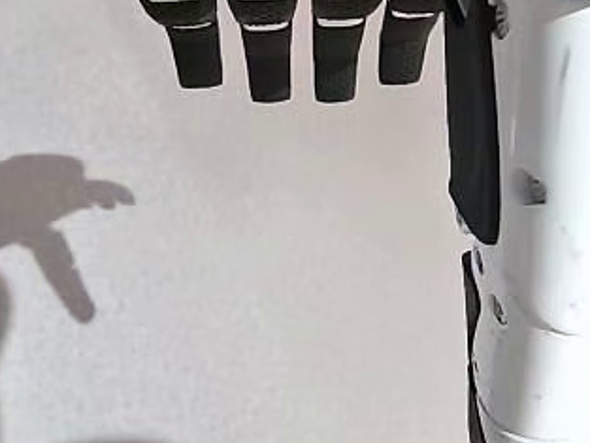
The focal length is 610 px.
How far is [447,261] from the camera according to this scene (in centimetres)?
93.5

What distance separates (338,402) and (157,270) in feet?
0.919

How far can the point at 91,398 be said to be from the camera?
58.3 centimetres

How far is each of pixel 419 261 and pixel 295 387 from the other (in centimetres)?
28.1

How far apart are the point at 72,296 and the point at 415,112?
1.946 feet

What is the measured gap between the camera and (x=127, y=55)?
2.148 ft

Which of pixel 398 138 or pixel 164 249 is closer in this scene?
pixel 164 249

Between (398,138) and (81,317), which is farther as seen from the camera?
(398,138)

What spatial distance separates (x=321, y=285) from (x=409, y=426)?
0.221 metres

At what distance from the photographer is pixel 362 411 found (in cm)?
78.4

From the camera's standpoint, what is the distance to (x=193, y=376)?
0.649 m

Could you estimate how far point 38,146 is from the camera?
58.3cm

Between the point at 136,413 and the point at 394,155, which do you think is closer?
the point at 136,413

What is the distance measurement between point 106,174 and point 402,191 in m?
0.449

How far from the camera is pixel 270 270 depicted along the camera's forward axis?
0.733m

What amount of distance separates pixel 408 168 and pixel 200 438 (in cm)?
48.1

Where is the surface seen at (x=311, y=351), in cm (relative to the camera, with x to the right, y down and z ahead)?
(2.0, 15.1, 75.1)

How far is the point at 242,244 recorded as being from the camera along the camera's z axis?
71.3 cm

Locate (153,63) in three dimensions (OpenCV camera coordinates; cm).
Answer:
(-16.1, -17.9, 67.3)

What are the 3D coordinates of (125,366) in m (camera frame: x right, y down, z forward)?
(-0.162, 0.135, 0.607)

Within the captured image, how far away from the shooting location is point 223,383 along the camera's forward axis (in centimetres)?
67.0
